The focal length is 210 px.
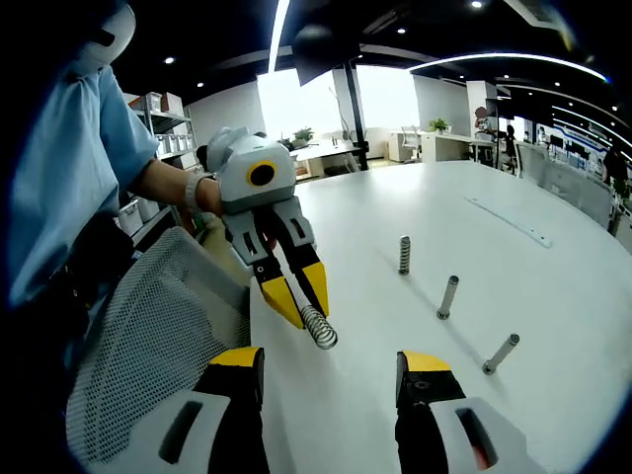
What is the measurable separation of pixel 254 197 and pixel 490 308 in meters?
0.306

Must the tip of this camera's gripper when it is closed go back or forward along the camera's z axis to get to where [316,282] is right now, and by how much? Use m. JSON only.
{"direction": "forward", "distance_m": 0.054}

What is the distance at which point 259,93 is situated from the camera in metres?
3.269

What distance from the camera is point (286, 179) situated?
19.1cm

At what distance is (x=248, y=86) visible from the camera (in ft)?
10.332

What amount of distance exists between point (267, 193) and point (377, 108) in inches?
191.28

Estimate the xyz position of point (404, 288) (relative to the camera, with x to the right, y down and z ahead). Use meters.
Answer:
(0.107, 0.050, 0.265)

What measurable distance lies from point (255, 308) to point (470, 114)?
5.676 metres

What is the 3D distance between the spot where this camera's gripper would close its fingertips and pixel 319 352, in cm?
9.7

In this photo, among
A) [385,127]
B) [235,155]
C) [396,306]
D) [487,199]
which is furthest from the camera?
[385,127]

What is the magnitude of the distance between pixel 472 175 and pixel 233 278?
909mm

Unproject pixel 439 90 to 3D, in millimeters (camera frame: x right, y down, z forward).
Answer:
(2783, -3899, 3357)

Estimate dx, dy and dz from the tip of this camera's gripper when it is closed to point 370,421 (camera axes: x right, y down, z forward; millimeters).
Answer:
(36, 87, 11)

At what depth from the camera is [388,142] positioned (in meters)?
4.109

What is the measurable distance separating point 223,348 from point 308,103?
15.016ft

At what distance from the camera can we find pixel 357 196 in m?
0.590

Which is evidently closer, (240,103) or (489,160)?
(489,160)

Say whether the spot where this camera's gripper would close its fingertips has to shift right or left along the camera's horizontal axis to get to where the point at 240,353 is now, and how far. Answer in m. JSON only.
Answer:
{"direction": "left", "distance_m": 0.048}

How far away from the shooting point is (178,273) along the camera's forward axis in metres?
0.238

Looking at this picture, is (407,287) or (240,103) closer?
(407,287)

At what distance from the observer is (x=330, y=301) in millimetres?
270

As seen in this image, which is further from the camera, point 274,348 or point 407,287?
point 407,287

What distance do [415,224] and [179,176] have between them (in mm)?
432

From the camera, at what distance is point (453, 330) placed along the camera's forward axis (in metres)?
0.194

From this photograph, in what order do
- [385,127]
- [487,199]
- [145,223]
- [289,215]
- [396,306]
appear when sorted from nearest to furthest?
1. [289,215]
2. [396,306]
3. [487,199]
4. [145,223]
5. [385,127]

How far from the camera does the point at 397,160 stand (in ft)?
13.156

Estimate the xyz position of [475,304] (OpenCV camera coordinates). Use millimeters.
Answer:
(193, 68, 212)
